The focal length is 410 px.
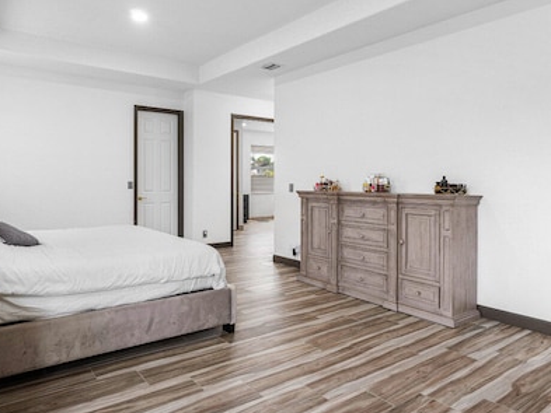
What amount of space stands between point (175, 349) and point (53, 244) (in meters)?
1.34

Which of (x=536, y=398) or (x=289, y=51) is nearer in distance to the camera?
(x=536, y=398)

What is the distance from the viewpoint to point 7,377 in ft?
7.75

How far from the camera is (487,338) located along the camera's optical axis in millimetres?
3276

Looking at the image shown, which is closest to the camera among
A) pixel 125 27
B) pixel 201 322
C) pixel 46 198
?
pixel 201 322

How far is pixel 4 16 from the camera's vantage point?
4.01m

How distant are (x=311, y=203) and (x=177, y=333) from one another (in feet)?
7.75

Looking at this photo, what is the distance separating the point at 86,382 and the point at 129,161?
424 centimetres

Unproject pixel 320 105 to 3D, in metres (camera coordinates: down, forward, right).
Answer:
(-1.27, 5.19, 0.55)

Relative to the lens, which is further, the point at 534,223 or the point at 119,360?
the point at 534,223

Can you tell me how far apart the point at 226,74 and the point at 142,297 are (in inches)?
143

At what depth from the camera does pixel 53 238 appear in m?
3.51

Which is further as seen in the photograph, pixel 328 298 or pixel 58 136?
pixel 58 136

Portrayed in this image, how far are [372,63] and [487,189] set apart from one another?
183 cm

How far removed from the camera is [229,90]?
6467mm

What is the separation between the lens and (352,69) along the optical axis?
4764 millimetres

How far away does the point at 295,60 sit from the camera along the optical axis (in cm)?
493

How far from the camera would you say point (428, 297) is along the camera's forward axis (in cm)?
365

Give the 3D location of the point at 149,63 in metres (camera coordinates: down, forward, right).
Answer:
(-1.96, 5.49, -1.74)

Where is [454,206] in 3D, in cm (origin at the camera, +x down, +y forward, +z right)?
(0, 350, 146)

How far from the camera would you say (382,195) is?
156 inches

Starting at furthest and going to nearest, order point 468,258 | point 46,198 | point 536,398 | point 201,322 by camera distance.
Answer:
point 46,198, point 468,258, point 201,322, point 536,398

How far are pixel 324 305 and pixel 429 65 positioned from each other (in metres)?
2.53
